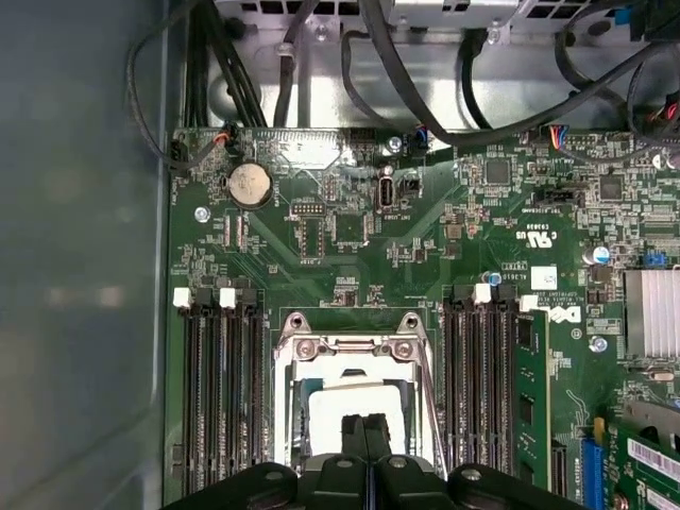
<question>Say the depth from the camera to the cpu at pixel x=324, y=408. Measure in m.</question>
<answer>0.196</answer>
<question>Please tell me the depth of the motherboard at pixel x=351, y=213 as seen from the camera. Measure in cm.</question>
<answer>21.0</answer>
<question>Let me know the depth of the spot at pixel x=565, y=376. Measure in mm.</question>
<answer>208</answer>
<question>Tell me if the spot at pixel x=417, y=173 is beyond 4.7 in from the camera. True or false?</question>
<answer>true</answer>
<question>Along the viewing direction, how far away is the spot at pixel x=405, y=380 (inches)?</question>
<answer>7.9</answer>
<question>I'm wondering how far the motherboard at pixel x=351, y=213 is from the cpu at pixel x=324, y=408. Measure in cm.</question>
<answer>9.4</answer>
